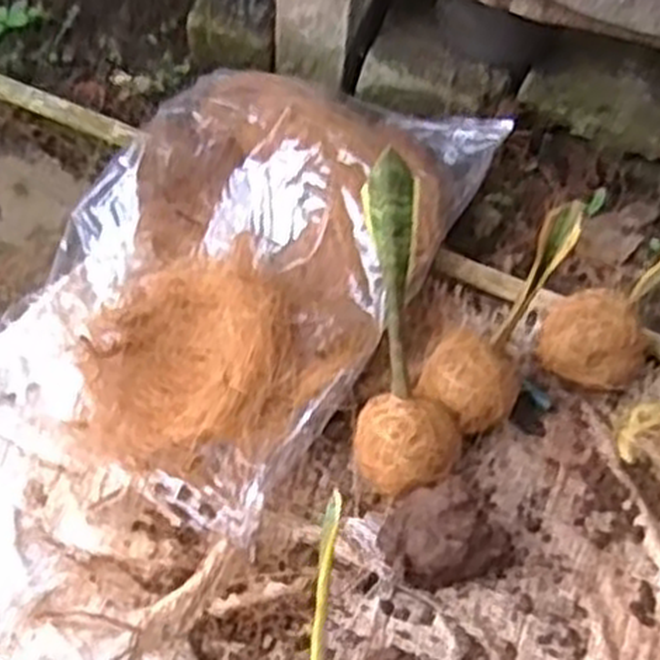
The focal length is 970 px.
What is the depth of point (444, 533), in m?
0.709
